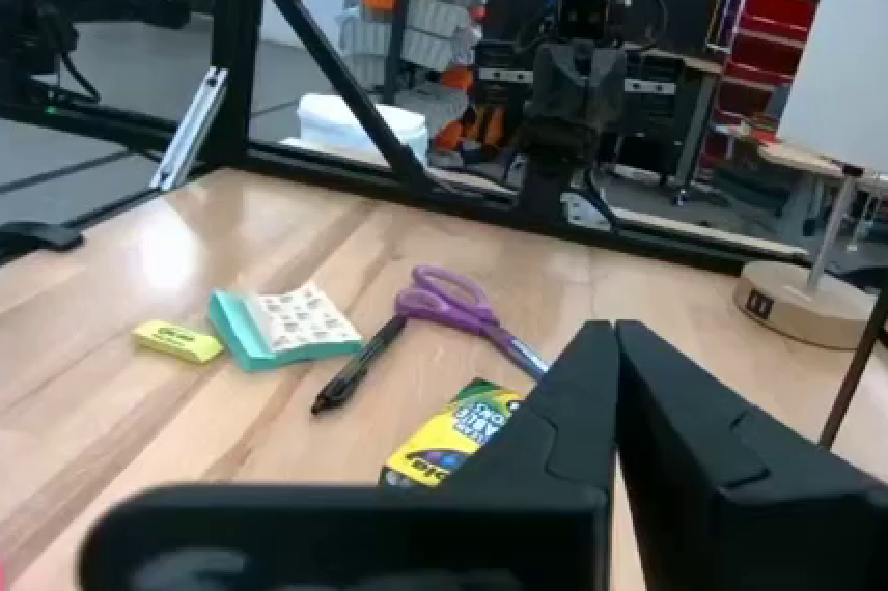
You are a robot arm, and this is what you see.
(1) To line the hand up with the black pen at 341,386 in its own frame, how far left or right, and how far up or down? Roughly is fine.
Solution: 13 cm left and 17 cm down.
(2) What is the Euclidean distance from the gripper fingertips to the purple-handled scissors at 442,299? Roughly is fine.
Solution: 43 cm.
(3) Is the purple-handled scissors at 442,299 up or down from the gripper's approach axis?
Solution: Down.
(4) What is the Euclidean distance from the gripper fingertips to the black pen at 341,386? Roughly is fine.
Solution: 32 cm.
